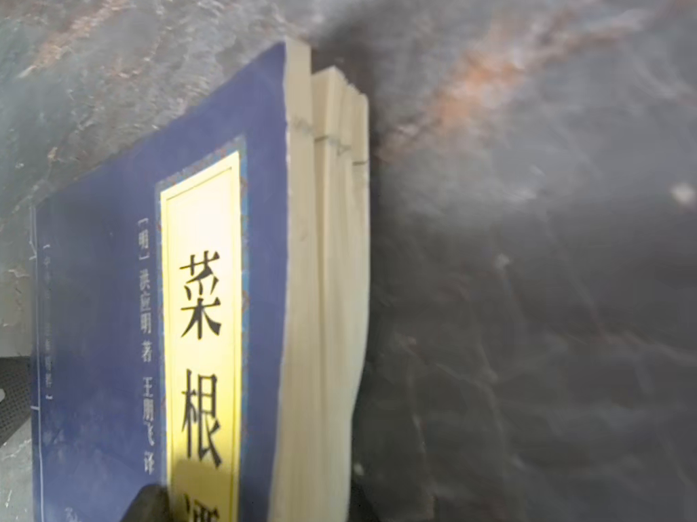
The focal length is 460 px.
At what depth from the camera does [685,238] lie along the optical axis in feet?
0.260

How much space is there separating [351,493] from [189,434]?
33mm

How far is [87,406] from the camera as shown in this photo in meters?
0.116

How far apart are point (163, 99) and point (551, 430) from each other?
123mm

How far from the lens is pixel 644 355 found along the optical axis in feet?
0.265

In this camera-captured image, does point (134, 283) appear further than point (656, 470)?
Yes

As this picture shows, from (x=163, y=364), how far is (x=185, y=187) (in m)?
0.036

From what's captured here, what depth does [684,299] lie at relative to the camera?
79 millimetres

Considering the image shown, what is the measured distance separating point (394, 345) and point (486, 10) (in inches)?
2.46

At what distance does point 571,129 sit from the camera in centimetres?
8.6

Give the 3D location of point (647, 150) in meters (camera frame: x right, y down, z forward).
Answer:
(0.045, -0.016, 0.082)

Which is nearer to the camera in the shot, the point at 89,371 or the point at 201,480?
the point at 201,480

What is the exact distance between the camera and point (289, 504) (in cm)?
7.1

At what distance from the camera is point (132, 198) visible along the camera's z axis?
0.107 metres

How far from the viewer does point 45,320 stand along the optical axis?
0.457ft

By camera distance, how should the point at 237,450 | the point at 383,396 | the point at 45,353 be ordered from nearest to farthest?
the point at 237,450 → the point at 383,396 → the point at 45,353

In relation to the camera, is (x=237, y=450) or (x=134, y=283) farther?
(x=134, y=283)

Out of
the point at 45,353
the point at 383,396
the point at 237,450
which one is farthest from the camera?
the point at 45,353

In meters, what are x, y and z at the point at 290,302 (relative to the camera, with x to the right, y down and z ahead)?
(-0.010, 0.006, 0.072)

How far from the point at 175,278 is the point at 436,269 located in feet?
0.175

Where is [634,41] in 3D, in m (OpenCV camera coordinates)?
(0.044, -0.033, 0.083)

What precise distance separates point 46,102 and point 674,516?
0.680 ft

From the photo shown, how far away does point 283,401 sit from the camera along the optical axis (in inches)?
2.81
